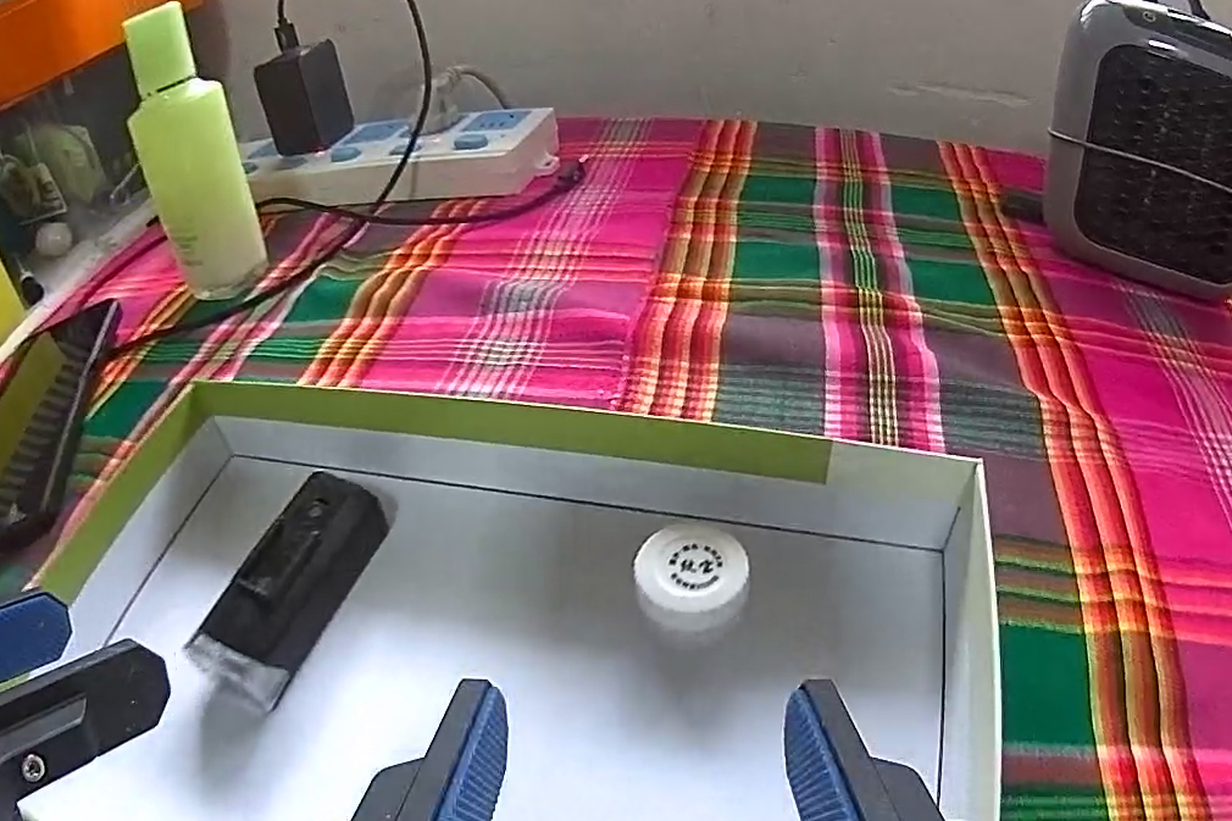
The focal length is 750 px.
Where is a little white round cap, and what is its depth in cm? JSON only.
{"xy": [694, 571], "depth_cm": 17.3}
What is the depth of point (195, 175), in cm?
28.1
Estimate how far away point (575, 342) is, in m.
0.27
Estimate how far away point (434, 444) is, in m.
0.21
